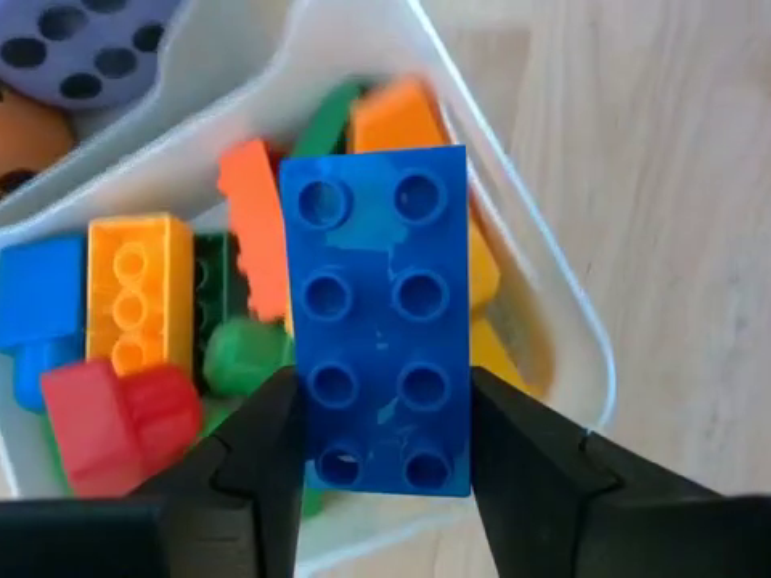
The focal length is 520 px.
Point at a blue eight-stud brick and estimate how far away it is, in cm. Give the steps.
Pixel: (383, 313)
Opposite edges: (372, 153), (382, 494)
Size in the image = sqrt((382 - 372)^2 + (494 - 153)^2) = 341 px
Real size: about 6.1 cm
Distance from the camera = focal length * real size / size in the image = 520 * 6.1 / 341 = 9.3 cm
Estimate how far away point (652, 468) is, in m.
0.064
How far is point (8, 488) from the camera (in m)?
0.242
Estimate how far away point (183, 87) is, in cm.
17.3
